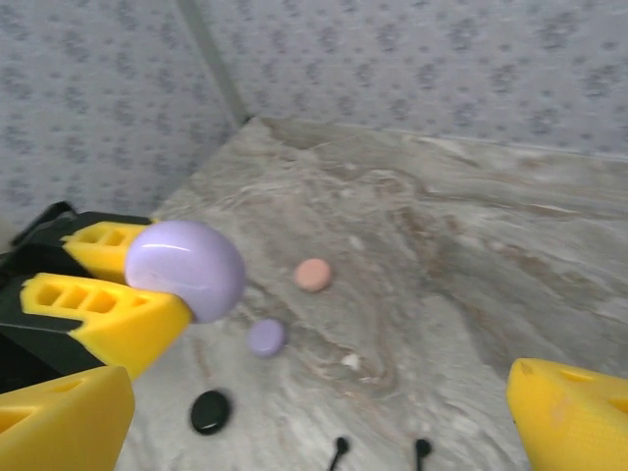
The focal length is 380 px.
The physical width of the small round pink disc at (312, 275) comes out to 51 mm.
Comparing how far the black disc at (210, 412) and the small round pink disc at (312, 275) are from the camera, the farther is the small round pink disc.
